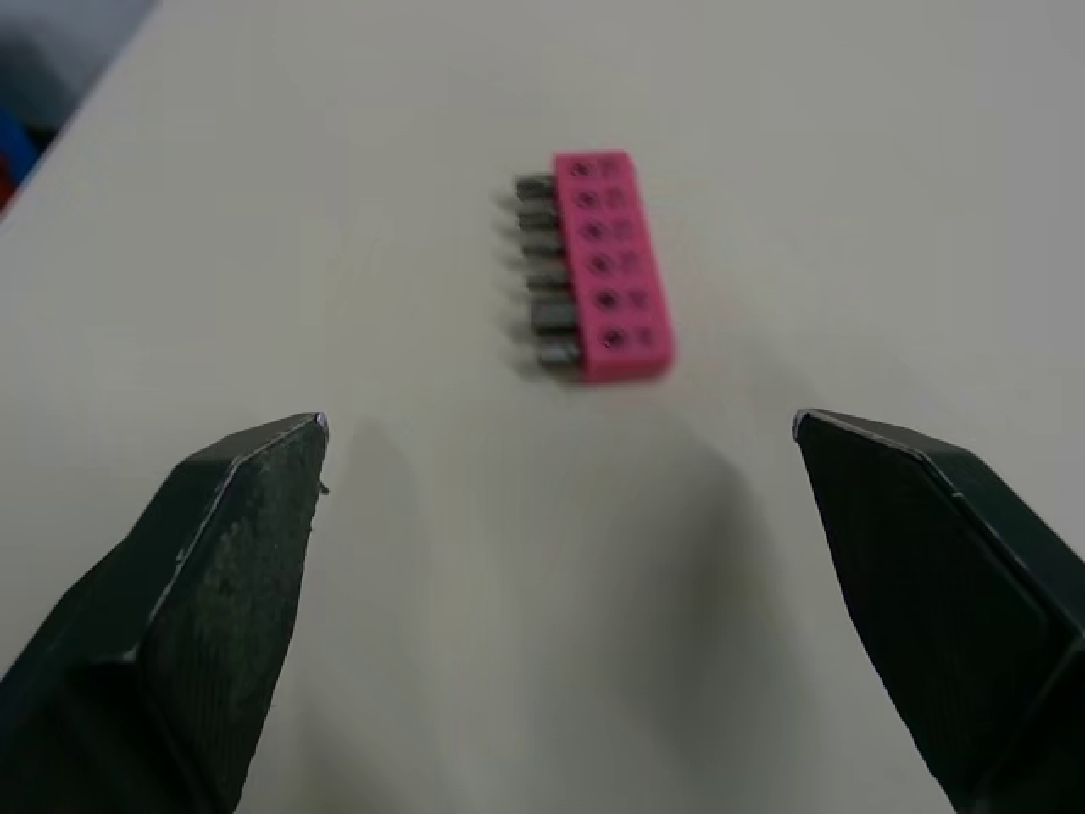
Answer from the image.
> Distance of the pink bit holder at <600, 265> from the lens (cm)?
13.2 cm or so.
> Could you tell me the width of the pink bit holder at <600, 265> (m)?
That'd be about 0.026 m.
